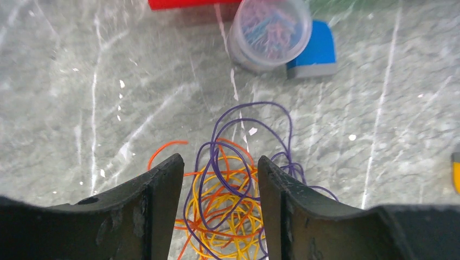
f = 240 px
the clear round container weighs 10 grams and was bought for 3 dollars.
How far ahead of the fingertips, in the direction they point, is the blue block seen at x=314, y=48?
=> 0.116 m
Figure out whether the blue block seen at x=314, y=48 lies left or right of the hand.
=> Right
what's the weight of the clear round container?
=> 10 grams
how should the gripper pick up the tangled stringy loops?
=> pinch several strands, lift slowly
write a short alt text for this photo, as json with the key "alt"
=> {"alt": "a black gripper reaching toward a tangle of purple, orange and yellow loops on a grey marbled surface"}
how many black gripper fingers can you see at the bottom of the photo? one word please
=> two
